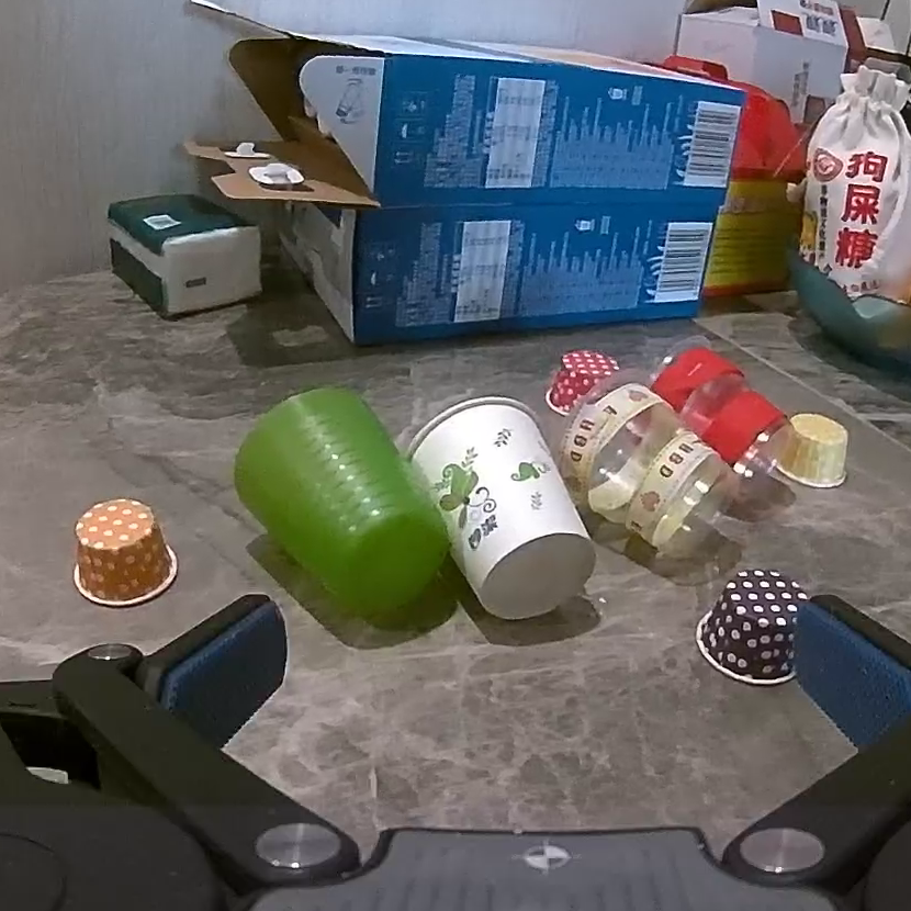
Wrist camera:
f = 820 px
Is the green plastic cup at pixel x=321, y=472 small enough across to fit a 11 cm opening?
yep

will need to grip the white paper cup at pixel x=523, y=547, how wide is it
5.1 cm

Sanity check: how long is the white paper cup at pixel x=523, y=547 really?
9.6 cm

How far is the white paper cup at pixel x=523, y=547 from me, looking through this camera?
31.0 cm

